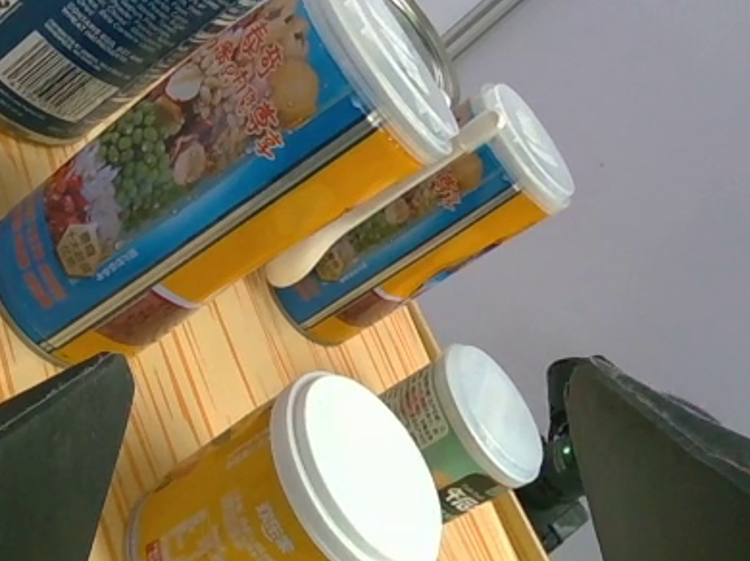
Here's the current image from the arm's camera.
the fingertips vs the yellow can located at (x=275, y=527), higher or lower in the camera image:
higher
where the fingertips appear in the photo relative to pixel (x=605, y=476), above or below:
above
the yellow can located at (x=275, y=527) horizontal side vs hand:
left
